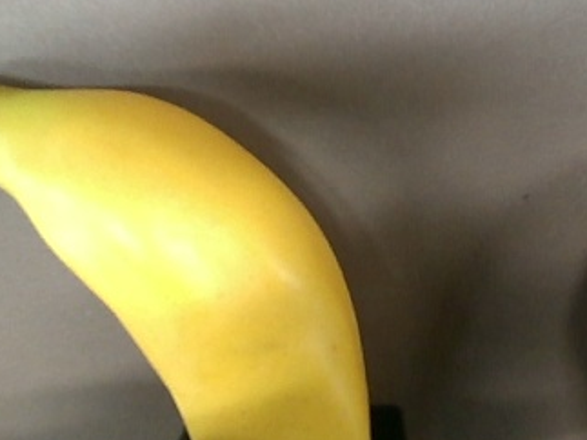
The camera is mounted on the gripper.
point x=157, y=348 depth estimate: 130 mm
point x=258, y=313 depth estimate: 123 mm
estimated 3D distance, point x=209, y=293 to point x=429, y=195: 52 mm
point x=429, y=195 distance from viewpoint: 146 mm
